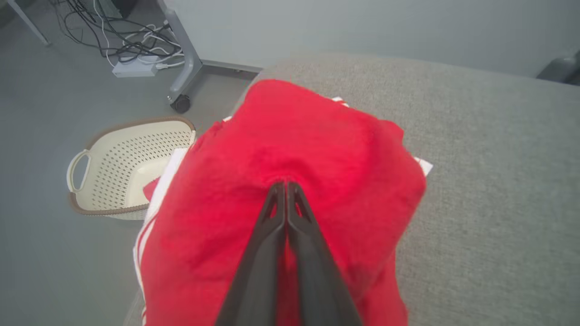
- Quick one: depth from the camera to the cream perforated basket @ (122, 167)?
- approximately 629 millimetres
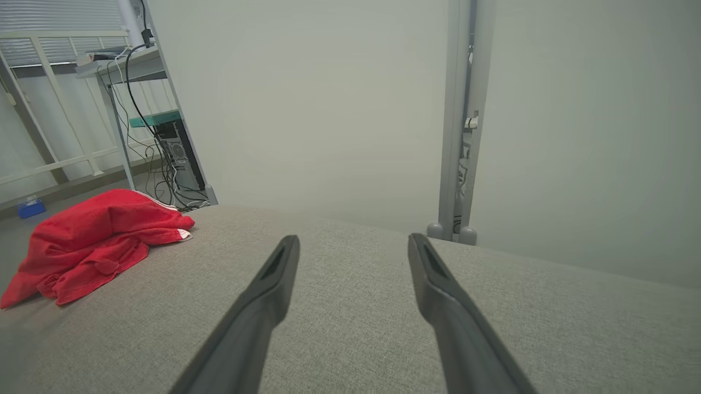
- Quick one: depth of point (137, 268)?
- approximately 381 millimetres
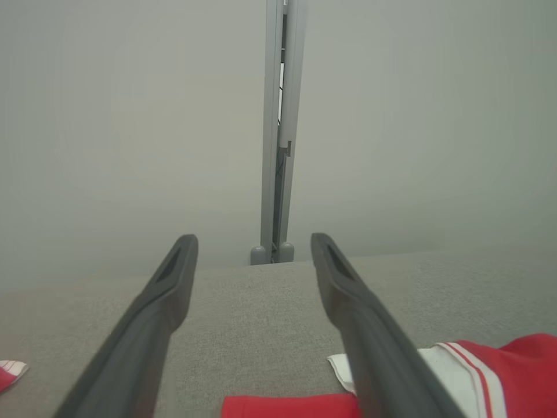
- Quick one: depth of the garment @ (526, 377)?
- approximately 198 millimetres
